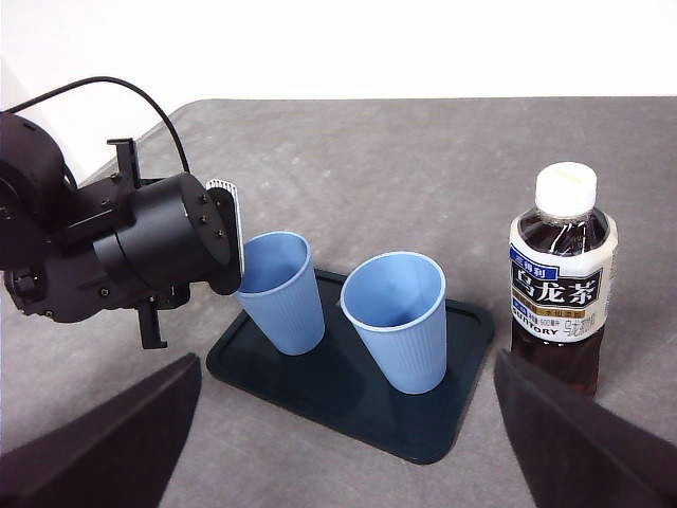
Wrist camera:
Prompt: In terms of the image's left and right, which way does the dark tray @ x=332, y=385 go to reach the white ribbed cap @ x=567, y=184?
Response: right

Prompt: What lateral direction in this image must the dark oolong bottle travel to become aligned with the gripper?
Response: left

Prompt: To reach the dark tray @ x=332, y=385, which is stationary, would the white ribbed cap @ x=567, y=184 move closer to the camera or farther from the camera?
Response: farther

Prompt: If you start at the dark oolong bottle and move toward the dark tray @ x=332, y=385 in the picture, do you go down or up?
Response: down

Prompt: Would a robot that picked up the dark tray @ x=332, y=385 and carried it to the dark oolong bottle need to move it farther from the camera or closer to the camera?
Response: closer

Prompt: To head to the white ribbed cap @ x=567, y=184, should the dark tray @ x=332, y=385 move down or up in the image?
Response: up

